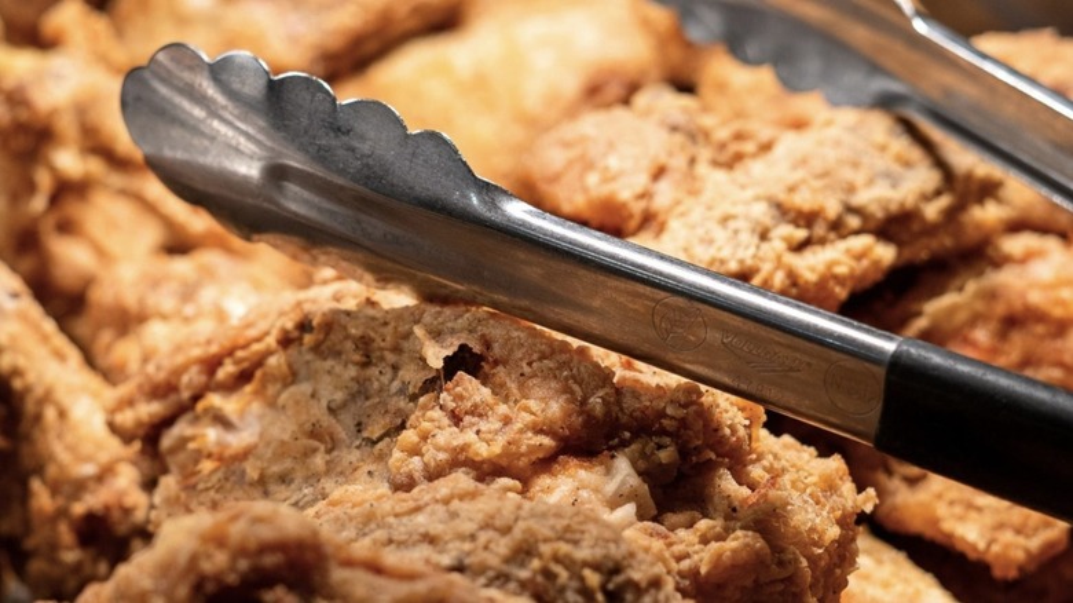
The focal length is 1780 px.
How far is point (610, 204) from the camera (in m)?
0.355
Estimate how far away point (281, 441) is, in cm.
31.3
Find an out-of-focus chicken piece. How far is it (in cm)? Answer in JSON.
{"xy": [764, 190], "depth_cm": 34.8}
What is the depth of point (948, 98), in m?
0.375
